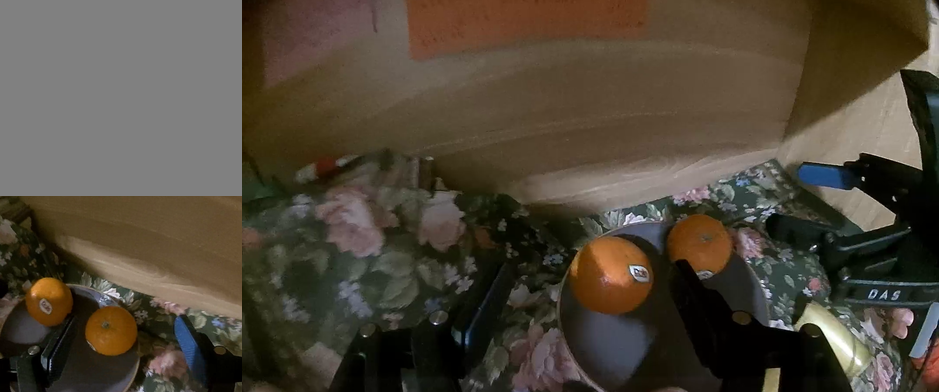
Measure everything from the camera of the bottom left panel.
The range from the camera to the dark round plate at (88, 382) is 192 mm.
As the crow flies, the surface at (187, 229) to the light wooden panel at (184, 220) is 15 mm.
The camera sees the surface at (181, 237) at a depth of 216 mm.
The light wooden panel at (184, 220) lies at roughly 195 mm from the camera.
The estimated distance from the surface at (181, 237) to the dark round plate at (88, 382) is 237 mm.
Between the surface at (144, 318) and the surface at (159, 198), the one lying at greater depth is the surface at (144, 318).
Of the surface at (103, 255) and the surface at (11, 319), the lower depth value goes to the surface at (11, 319).
